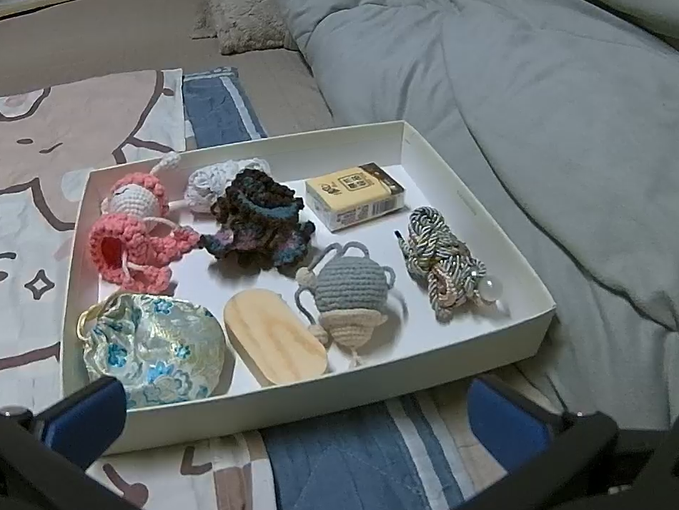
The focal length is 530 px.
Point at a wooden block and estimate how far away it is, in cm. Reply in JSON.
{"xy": [272, 341], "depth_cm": 34.2}
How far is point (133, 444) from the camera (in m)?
0.299
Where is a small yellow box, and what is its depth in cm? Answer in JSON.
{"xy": [352, 196], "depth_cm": 45.5}
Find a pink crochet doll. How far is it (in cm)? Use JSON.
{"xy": [133, 257], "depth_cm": 40.0}
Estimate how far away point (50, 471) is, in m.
0.065
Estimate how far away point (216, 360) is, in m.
0.334
